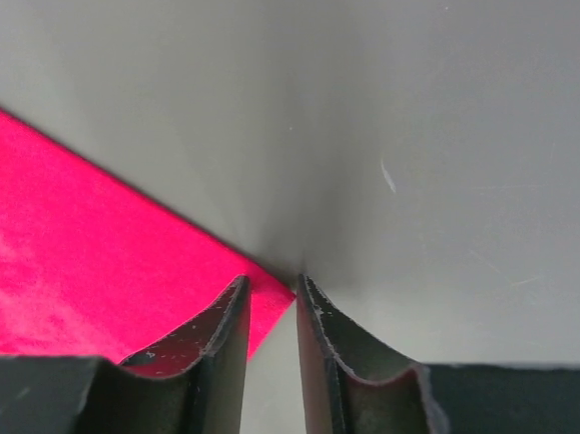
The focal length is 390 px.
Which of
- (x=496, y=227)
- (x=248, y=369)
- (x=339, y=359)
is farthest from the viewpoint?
(x=248, y=369)

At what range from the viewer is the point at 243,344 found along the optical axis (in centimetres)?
12.0

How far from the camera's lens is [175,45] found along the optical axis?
12.6cm

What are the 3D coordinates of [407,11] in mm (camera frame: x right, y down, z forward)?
(33, -57, 111)

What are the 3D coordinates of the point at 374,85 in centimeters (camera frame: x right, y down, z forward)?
(2.5, -4.0, 11.9)

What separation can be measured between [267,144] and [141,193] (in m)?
0.06

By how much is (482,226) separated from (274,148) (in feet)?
0.24

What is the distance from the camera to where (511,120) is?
116mm

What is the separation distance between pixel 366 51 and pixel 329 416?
9.8 cm

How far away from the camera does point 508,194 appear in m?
0.12

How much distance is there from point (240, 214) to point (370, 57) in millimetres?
68

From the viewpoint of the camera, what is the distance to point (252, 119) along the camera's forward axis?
130mm

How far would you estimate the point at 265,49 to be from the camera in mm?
121

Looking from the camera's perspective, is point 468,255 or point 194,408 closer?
point 194,408

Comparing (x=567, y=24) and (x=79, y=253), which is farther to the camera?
(x=79, y=253)

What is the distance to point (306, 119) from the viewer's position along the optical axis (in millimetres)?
127

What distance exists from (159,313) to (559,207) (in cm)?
15.6

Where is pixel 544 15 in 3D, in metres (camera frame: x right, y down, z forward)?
(0.067, -0.053, 0.105)

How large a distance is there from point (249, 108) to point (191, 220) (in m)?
0.05

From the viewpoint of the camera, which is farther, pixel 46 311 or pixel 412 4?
pixel 46 311

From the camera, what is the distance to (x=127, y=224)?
155mm

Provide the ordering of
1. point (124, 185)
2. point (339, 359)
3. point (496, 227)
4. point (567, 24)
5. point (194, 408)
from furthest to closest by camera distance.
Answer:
point (124, 185) > point (496, 227) > point (567, 24) > point (339, 359) > point (194, 408)

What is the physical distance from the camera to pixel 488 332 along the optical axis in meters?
0.14
